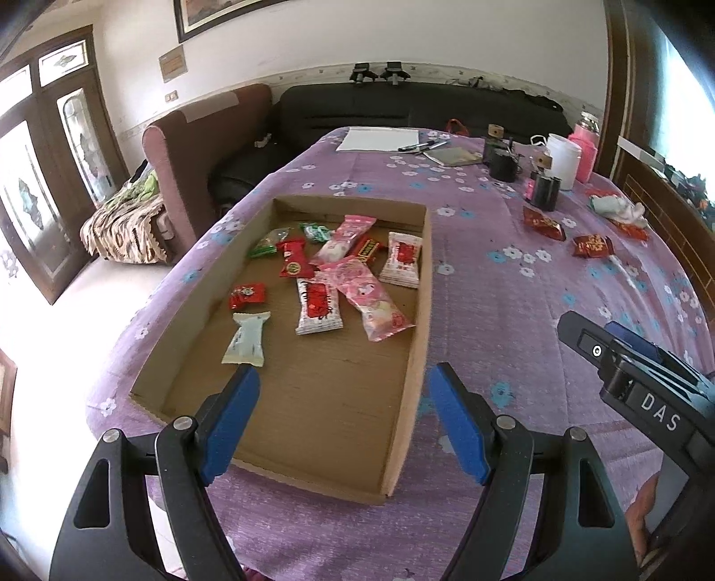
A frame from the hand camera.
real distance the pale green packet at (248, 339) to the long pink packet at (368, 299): 4.0 inches
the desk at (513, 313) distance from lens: 9.1 inches
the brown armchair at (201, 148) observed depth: 42.8 inches
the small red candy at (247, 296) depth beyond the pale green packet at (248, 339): 1.5 inches
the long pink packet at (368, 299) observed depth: 8.9 inches
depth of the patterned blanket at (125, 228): 52.3 inches
